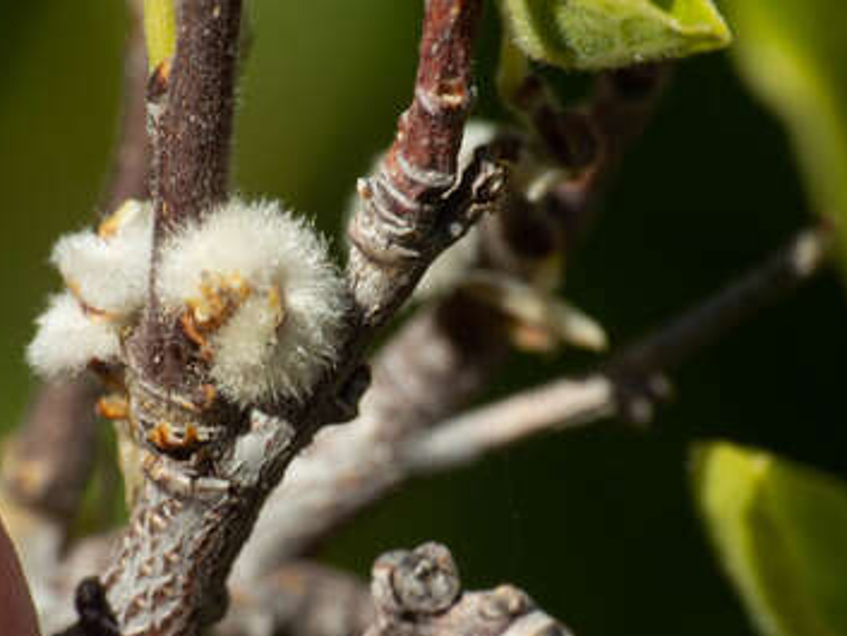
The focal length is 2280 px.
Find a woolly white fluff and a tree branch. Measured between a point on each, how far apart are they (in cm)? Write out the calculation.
Woolly white fluff: pixel (257, 298), depth ≈ 5.1 cm
Tree branch: pixel (620, 373), depth ≈ 7.0 cm
Gap in the image plane ≈ 1.1 cm
Depth gap = 7.0 - 5.1 = 1.9 cm
Distance = √(gap in the image plane² + depth gap²) = √(1.1² + 1.9²) = 2.2 cm
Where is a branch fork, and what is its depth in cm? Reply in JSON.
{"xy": [423, 634], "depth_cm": 4.9}
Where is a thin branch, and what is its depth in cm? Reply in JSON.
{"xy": [435, 356], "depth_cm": 7.4}
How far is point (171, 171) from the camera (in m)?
0.050
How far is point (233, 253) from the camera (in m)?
0.050
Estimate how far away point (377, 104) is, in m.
0.094
